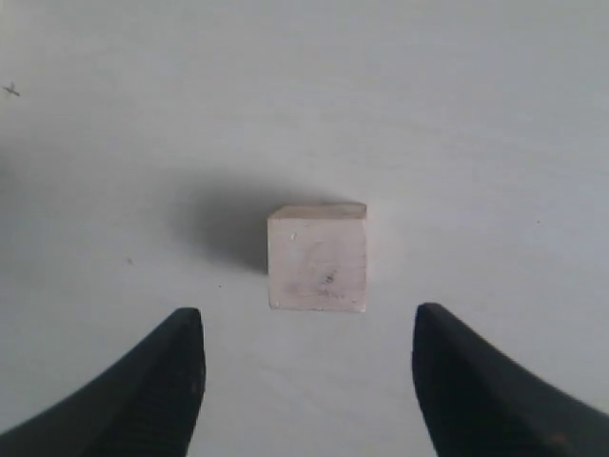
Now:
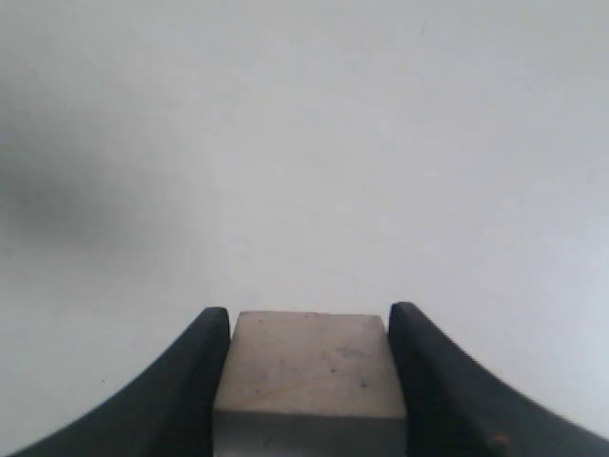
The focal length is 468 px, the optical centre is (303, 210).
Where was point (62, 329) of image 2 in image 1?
[186, 251]
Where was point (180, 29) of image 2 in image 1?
out of view
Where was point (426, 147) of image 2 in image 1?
[459, 39]
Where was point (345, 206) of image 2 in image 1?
[395, 108]
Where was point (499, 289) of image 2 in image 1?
[556, 160]
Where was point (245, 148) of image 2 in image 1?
[301, 75]
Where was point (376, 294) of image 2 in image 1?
[437, 184]
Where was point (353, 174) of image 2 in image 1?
[396, 79]
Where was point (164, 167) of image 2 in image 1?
[240, 104]
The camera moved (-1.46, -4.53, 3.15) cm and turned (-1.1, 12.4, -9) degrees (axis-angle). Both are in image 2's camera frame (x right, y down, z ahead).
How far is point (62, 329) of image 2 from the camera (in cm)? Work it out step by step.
In image 1: (186, 251)
Lens distortion: small
Without the rotation = (186, 251) rotated by (1.1, -12.4, 9) degrees = (66, 216)
Shift in y = 216 − 329 = -113 px
Pixels from centre = 216 − 210 = 6 px
Depth = (focal length × move down − pixels from centre × move ahead) / shift = (468 × (-4.53) − 6 × 3.15) / (-113) = (-2120.04 − 18.9) / (-113) = -2138.94 / (-113) = 18.9 cm
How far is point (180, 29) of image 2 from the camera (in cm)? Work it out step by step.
In image 1: out of view, so can't triangulate
Estimated depth ≈ 16.8 cm
